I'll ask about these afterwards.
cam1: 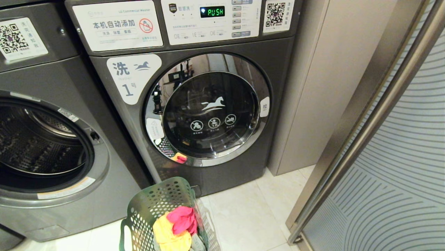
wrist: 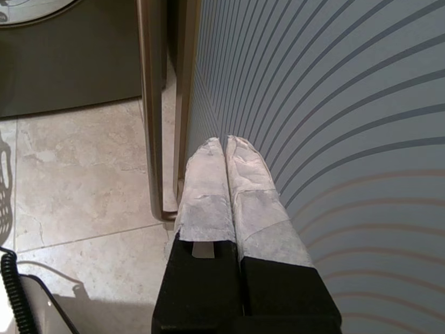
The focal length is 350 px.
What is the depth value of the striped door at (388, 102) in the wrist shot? 17.9 centimeters.
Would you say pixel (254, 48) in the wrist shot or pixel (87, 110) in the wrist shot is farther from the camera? Pixel (87, 110) in the wrist shot.
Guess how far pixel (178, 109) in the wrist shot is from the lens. 52.0 centimeters.
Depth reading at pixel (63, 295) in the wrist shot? 67.8 centimeters.
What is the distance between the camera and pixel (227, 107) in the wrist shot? 37.0 centimeters.
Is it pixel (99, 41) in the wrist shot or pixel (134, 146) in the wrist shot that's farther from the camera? Pixel (134, 146) in the wrist shot.
